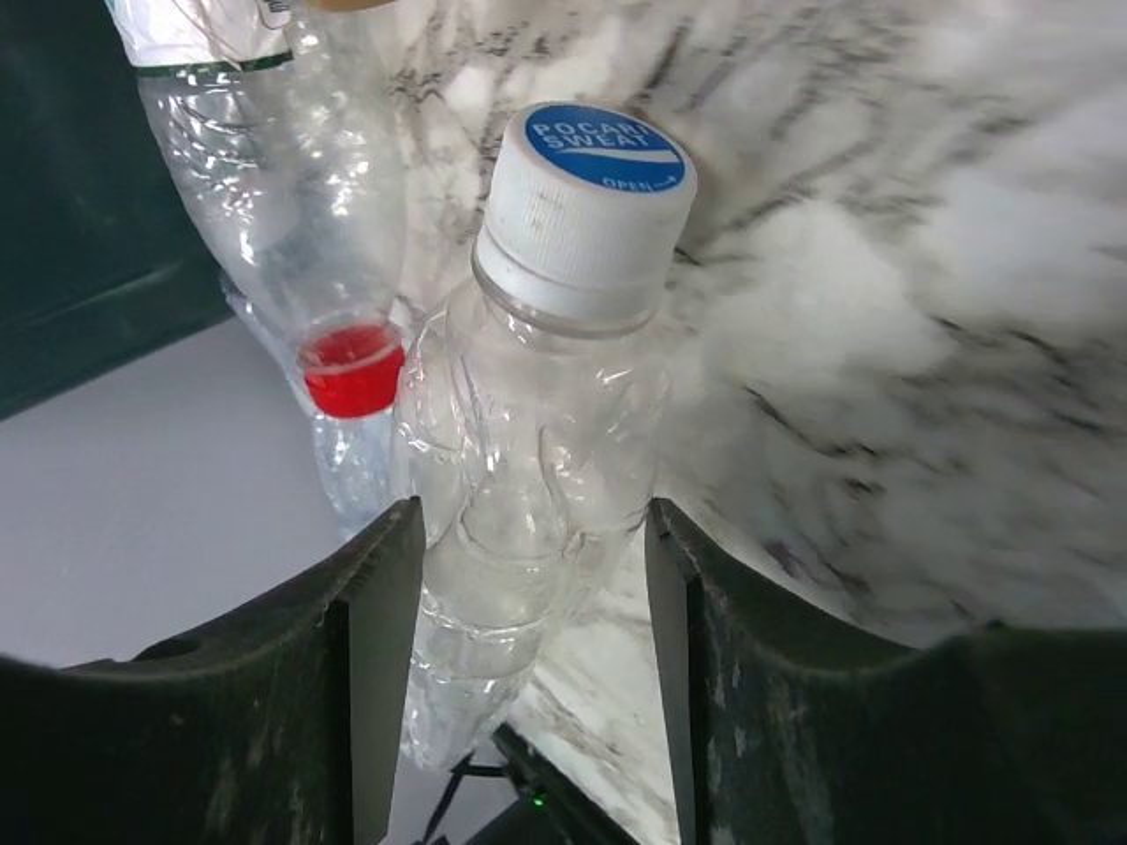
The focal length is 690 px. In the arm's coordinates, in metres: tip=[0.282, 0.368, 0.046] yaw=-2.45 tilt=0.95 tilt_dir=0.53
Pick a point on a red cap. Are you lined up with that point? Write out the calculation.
Red cap: at (349, 365)
Spot straight below the gripper: (541, 517)
Gap right in the image ~ -0.090 m
Gap up in the image ~ -0.008 m (as if seen from straight overhead; perspective puts the point's pixel above the landing spot)
Image right, in the arm's axes = (cos(yaw), sin(yaw)) = (cos(-2.45), sin(-2.45)) = (-0.770, -0.638)
Image up, in the arm's axes = (-sin(yaw), cos(yaw)) = (0.638, -0.770)
Move = gap right * image right + gap up * image up = -0.090 * (-0.770, -0.638) + (-0.008) * (0.638, -0.770) = (0.064, 0.064) m
New position = tip + move = (0.282, 0.368) + (0.064, 0.064) = (0.346, 0.432) m
Length of the move = sqrt(0.064**2 + 0.064**2) = 0.091 m
Lined up (within 0.02 m)? 0.091 >= 0.02, so no
